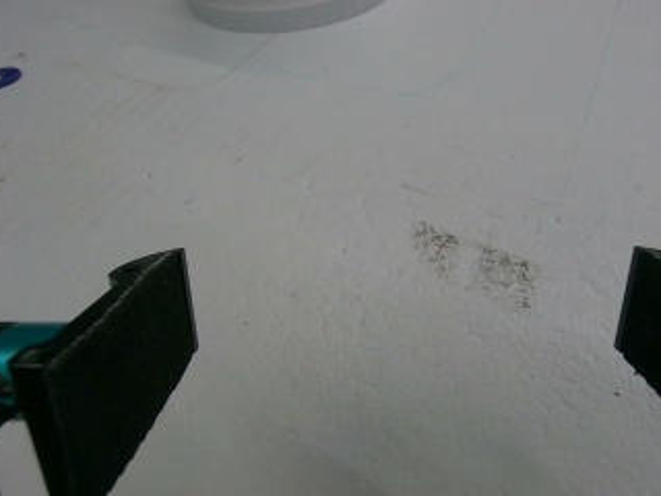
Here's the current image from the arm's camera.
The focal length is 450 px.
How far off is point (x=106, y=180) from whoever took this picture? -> ~22.8 cm
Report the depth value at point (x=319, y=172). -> ~21.2 cm
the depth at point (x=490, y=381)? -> ~14.0 cm
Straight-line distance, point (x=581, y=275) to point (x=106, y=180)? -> ~21.8 cm
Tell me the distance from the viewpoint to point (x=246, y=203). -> ~20.5 cm
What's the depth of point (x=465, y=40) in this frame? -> ~26.8 cm
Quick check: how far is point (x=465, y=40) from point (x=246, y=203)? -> ~17.3 cm
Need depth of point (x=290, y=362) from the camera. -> ~15.4 cm
